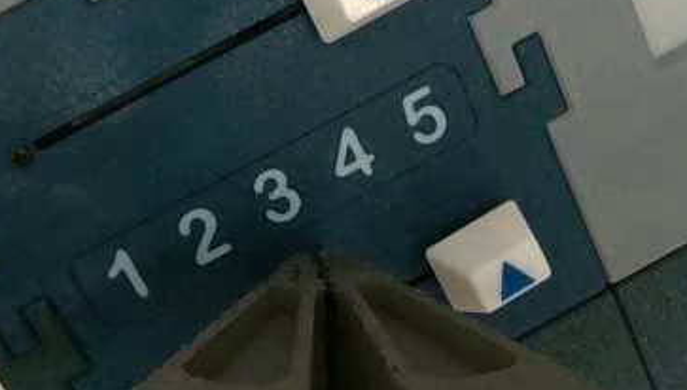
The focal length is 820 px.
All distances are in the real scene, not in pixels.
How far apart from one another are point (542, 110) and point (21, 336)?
10.6cm

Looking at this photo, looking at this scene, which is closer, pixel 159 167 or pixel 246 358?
pixel 246 358

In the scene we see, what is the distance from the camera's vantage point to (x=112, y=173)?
0.144 meters

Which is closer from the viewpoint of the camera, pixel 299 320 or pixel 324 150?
pixel 299 320

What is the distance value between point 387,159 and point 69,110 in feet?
0.193

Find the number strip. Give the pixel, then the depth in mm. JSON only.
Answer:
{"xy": [281, 197], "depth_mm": 153}

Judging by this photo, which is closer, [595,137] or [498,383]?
[498,383]

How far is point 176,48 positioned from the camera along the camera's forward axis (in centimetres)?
14.3

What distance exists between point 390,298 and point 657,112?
0.084 meters

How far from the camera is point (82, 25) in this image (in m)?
0.138

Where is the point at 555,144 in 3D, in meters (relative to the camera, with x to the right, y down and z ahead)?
(0.041, -0.010, 0.165)

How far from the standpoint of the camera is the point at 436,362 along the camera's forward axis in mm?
99

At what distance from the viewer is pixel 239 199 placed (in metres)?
0.151

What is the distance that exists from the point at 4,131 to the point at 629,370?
134mm

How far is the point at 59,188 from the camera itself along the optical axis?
143 mm

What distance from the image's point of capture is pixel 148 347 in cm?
15.3

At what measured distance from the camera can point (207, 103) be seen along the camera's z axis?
0.146m

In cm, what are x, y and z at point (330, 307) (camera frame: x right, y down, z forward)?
(-0.2, 1.6, 12.3)
